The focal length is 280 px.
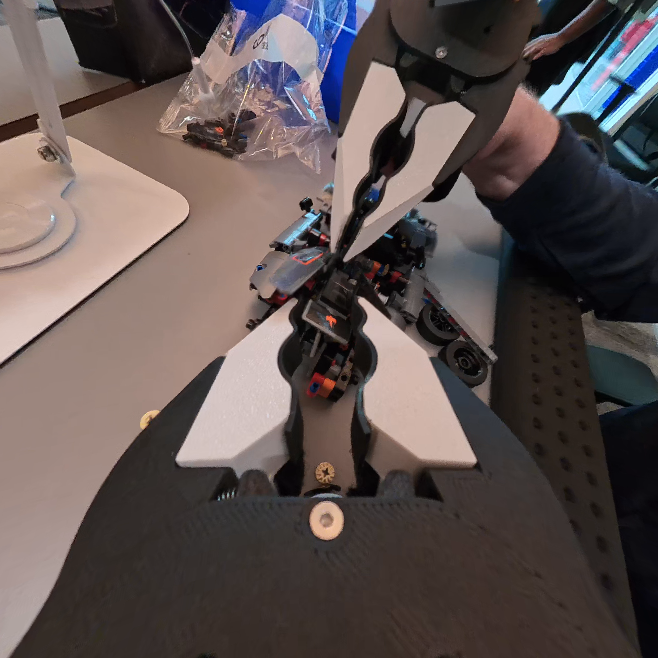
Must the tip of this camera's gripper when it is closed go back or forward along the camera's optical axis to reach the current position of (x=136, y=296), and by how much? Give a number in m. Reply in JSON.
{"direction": "forward", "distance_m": 0.060}

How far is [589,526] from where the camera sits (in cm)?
19.1

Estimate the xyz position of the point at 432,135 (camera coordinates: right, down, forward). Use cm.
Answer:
(5.6, -10.5, 15.0)

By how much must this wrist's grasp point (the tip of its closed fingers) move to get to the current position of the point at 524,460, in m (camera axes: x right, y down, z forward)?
(0.044, 0.045, -0.089)

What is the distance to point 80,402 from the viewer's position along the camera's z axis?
0.17 m

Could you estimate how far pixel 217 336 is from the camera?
0.21m

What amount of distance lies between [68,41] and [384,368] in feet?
1.91

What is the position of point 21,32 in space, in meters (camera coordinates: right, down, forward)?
(-0.177, -0.171, 0.159)

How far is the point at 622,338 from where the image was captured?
5.081ft

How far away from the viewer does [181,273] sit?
231 mm

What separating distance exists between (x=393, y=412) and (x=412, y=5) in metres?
0.20

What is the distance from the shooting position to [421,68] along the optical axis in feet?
0.49

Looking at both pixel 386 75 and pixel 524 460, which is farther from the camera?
pixel 386 75

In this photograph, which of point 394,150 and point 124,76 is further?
point 124,76

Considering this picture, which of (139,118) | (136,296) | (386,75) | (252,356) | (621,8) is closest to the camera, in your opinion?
(252,356)

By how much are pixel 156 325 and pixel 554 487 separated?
12.35 inches

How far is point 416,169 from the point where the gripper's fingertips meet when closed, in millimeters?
87

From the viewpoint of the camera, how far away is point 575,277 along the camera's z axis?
302 mm

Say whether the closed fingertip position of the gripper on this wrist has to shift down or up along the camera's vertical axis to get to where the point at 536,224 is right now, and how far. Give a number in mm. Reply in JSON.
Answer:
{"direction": "up", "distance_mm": 89}

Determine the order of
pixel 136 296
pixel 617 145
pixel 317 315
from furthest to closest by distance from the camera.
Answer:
pixel 617 145, pixel 136 296, pixel 317 315

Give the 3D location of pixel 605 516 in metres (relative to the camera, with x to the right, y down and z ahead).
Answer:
(0.199, 0.135, 0.199)

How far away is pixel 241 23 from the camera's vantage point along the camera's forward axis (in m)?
0.34

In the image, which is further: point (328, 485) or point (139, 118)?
point (139, 118)

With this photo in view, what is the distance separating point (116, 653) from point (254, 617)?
0.02 m

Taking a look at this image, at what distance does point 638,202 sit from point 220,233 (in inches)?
15.44

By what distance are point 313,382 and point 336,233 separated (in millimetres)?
94

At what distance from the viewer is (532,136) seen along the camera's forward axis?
215 mm
